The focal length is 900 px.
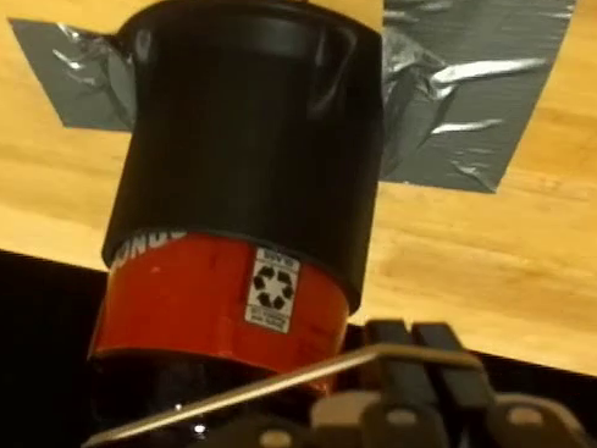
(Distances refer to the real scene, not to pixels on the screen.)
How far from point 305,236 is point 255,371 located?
0.042m

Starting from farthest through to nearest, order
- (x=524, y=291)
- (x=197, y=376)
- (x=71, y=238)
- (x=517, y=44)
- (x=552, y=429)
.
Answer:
(x=71, y=238)
(x=524, y=291)
(x=517, y=44)
(x=197, y=376)
(x=552, y=429)

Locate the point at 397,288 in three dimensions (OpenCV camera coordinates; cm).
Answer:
(5.0, 3.3, 46.2)

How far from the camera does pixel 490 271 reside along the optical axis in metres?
0.421

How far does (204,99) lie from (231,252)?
4.6 cm

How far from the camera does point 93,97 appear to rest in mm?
322

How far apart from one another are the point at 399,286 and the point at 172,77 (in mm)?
230

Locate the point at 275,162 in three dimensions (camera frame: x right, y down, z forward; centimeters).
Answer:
(-0.7, -1.7, 25.1)

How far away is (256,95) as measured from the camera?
9.97 inches

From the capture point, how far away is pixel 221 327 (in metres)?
0.229

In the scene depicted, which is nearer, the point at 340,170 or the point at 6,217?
the point at 340,170

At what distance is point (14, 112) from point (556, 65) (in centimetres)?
20.5

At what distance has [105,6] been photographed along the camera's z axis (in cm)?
26.9

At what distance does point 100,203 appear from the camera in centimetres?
42.9

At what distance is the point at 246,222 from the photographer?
24.2cm

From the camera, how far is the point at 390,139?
0.313 metres

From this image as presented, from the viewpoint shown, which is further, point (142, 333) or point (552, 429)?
point (142, 333)

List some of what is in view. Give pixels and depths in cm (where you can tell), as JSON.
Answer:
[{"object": "cup", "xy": [213, 298], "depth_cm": 23.2}, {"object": "rubber band", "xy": [248, 394]}]
